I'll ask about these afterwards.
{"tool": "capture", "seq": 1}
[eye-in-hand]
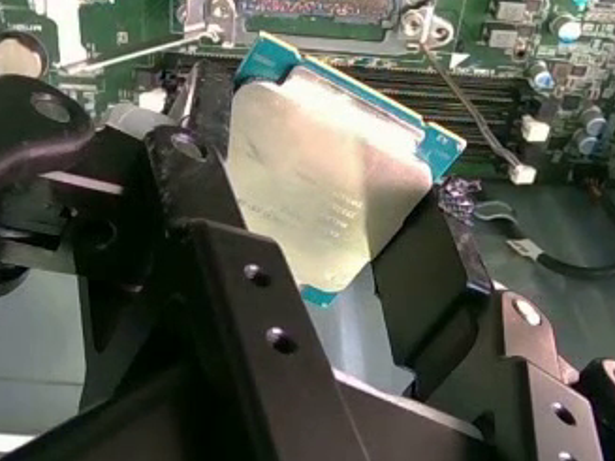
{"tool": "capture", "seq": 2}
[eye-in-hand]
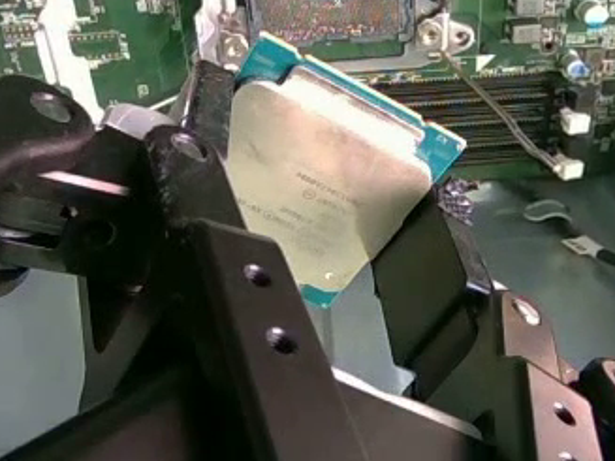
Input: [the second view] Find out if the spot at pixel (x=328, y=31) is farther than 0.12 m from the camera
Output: yes
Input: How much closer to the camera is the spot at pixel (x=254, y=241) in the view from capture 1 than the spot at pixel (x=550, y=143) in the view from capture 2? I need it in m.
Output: 0.195 m
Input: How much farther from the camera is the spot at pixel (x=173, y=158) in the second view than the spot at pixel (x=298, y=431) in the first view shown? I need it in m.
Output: 0.041 m
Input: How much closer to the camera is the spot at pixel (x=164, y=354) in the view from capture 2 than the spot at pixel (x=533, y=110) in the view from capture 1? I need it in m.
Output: 0.196 m
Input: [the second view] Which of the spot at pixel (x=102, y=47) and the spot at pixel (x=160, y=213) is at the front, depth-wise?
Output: the spot at pixel (x=160, y=213)
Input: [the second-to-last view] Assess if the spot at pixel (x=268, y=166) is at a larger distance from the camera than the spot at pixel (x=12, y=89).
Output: yes
